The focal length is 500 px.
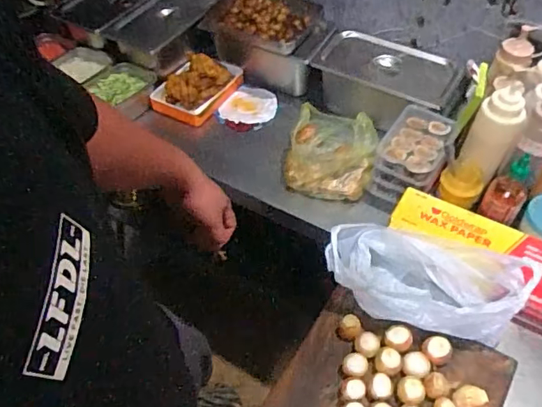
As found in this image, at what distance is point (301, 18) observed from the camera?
119.1cm

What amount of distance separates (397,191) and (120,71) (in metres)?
0.74

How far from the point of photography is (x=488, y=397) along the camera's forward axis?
0.72 m

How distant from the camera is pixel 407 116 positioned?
102.3 cm

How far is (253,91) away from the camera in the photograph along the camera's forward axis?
1.26 metres

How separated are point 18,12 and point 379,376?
1201 mm

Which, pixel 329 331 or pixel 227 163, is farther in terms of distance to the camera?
pixel 227 163

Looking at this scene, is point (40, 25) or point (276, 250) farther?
point (40, 25)

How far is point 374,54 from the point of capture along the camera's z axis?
117.4 cm

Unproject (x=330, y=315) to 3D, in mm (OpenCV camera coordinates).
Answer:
(99, 187, 832)

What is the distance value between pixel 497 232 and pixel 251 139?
22.62 inches

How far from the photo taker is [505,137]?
893 millimetres

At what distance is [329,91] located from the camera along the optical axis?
1.22m

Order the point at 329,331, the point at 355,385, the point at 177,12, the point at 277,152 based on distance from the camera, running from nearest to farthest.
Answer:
the point at 355,385 < the point at 329,331 < the point at 277,152 < the point at 177,12

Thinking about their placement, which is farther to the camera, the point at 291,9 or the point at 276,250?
the point at 291,9

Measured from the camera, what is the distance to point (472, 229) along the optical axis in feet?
2.92

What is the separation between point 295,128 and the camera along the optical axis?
3.457 ft

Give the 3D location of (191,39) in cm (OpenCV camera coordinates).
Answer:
(-19.8, -40.7, 123.8)

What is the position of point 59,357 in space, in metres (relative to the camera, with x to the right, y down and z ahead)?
(-0.117, 0.085, 0.275)

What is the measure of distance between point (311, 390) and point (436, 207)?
40.3cm

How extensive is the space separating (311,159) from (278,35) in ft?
1.14

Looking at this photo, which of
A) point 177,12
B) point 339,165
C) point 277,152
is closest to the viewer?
point 339,165

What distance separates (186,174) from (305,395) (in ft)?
1.23
